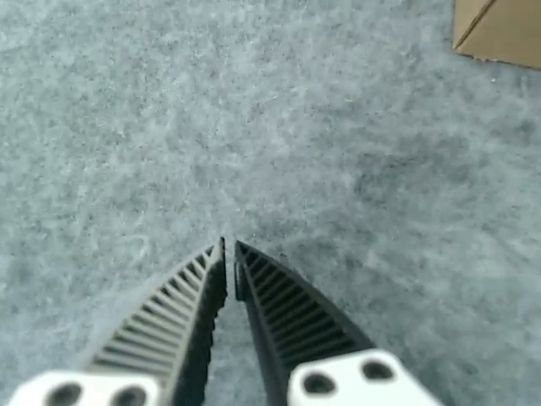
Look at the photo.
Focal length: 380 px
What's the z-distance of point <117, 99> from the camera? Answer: 16.7cm.
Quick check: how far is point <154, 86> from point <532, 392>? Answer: 18.9cm.
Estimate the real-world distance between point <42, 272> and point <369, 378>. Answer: 13.2cm.
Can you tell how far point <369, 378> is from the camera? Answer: 7.4cm.
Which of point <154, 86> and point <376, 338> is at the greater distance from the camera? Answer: Point <154, 86>.
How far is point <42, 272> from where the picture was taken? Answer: 15.0cm.
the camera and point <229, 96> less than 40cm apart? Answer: Yes.
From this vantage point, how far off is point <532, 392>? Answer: 13.3cm.
